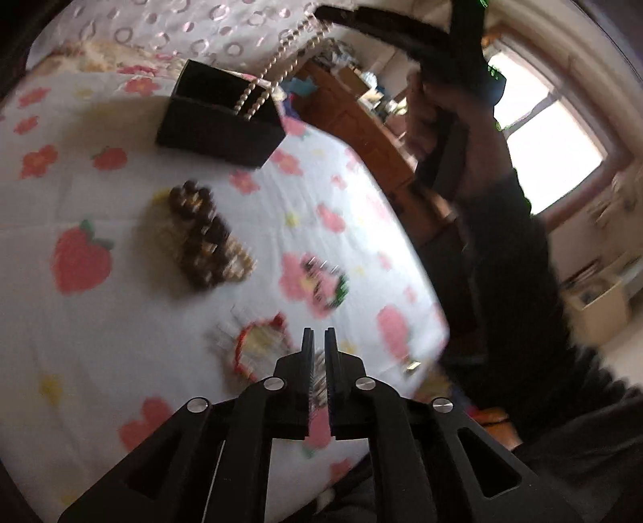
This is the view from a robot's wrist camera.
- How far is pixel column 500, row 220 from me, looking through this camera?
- 0.180 m
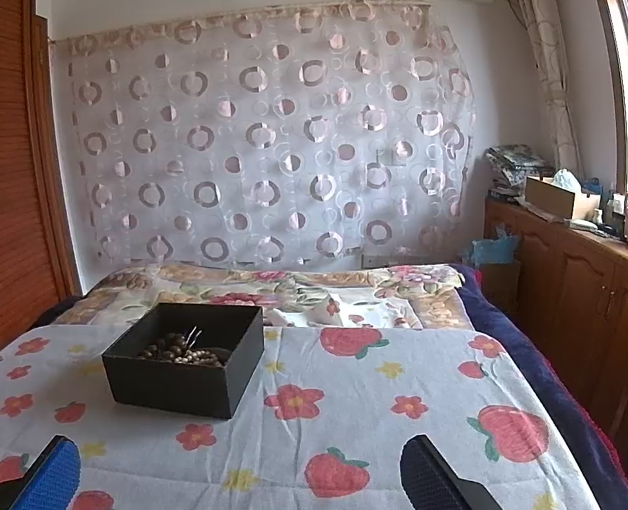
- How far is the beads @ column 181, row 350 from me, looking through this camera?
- 0.381 m
